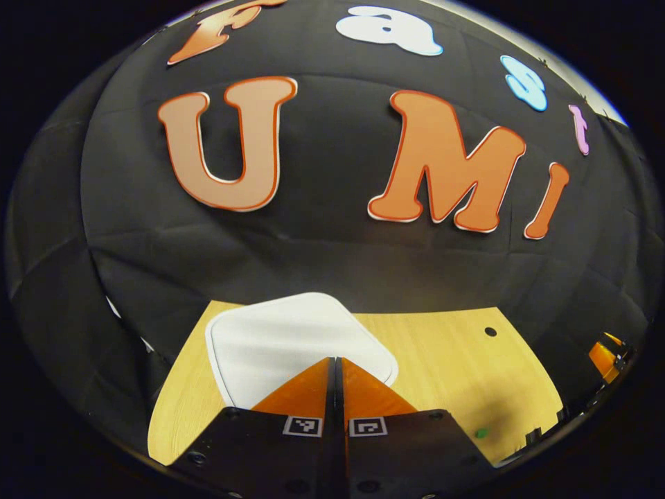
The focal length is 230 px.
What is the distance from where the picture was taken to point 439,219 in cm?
46.4

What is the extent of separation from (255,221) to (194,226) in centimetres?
16.8

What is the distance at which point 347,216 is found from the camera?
1.494 feet

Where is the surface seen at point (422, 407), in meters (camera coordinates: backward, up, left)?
(-0.389, -0.452, -0.229)

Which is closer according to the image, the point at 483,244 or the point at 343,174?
the point at 343,174

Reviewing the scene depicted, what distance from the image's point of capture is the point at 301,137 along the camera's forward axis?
1.142 feet

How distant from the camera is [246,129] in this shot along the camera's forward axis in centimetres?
30.9

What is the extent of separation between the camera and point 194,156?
35.0 centimetres

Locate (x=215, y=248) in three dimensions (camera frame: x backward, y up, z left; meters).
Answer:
(-0.510, 0.005, 0.297)

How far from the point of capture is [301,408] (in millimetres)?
76

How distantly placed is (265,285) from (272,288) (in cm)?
2.3

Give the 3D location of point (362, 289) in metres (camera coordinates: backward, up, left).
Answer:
(-0.615, -0.128, -0.085)

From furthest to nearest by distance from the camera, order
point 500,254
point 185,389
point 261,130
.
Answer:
1. point 500,254
2. point 185,389
3. point 261,130

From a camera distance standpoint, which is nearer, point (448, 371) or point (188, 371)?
point (188, 371)

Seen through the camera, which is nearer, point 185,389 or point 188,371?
point 185,389

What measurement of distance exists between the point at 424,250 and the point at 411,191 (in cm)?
18.9

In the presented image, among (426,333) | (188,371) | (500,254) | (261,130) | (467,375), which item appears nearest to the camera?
(261,130)

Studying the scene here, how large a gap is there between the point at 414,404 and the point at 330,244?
512 mm

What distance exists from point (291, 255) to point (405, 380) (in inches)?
19.12

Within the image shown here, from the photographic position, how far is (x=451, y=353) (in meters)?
0.560

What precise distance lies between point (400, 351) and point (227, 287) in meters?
0.570

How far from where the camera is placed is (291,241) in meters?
0.495

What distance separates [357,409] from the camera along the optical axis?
7.5 centimetres
